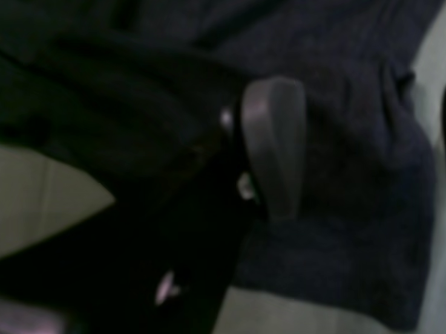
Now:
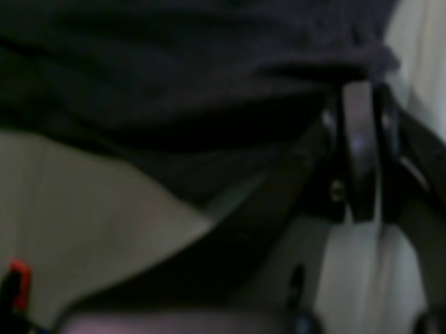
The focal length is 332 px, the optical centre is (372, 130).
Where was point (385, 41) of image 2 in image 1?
[415, 69]
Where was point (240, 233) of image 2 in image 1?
on the gripper
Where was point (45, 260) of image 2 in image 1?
hidden
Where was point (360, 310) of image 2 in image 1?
out of view
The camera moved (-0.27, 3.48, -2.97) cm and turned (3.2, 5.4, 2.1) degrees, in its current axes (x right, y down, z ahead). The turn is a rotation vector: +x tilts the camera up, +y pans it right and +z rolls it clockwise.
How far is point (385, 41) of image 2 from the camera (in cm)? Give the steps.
In image 1: (415, 69)
Lens distortion: small
Corrected for the turn = (415, 69) rotated by (-3.2, -5.4, -2.1) degrees = (381, 87)
Disparity in y = 87 - 41 = 46 px
Pixels from centre = 87 - 130 = -43 px
Depth = (focal length * move down - pixels from centre * move ahead) / disparity = (332 * 3.48 - (-43) * (-2.97)) / 46 = (1155.36 - 127.71) / 46 = 1027.65 / 46 = 22.3 cm
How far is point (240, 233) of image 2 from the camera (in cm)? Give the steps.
In image 1: it moves with the camera, so can't triangulate
Depth ~ 5.9 cm
